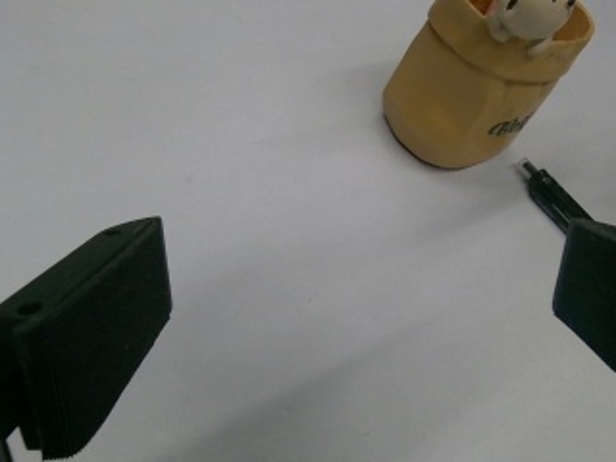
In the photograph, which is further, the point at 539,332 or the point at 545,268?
the point at 545,268

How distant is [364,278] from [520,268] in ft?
0.27

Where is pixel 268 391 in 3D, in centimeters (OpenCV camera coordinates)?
(-1.4, 5.6, 14.8)

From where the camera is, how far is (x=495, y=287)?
0.19 metres

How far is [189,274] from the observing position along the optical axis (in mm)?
168

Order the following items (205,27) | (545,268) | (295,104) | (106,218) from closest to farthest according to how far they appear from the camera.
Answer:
(106,218) < (545,268) < (295,104) < (205,27)

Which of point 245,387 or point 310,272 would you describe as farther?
point 310,272

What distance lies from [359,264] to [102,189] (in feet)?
0.37

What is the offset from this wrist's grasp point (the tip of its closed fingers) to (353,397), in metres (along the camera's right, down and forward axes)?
(0.000, 0.053, 0.038)

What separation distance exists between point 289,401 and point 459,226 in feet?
0.39

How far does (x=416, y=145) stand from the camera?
0.22m

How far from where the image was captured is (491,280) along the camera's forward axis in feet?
0.62

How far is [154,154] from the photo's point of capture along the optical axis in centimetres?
19.8

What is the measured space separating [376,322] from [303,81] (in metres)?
0.15

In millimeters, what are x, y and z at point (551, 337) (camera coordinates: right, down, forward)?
(108, 47, 178)

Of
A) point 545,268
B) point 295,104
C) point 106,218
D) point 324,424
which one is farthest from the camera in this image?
point 295,104

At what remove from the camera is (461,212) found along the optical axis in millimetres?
211

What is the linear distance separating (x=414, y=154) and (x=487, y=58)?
63 mm

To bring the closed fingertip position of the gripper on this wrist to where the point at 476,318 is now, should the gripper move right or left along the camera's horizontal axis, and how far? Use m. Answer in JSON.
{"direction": "right", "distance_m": 0.056}

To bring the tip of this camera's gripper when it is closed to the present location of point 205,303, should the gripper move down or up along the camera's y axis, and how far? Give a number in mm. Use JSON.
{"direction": "down", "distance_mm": 20}

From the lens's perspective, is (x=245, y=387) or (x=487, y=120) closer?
(x=245, y=387)

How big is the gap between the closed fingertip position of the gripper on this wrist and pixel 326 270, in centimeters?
6.7

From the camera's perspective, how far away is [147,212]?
0.591 feet

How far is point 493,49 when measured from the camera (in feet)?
0.56

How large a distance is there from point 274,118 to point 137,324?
0.541 ft

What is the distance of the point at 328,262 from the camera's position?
0.594ft

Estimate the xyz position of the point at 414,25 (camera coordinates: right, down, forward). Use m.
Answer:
(0.080, -0.154, 0.308)
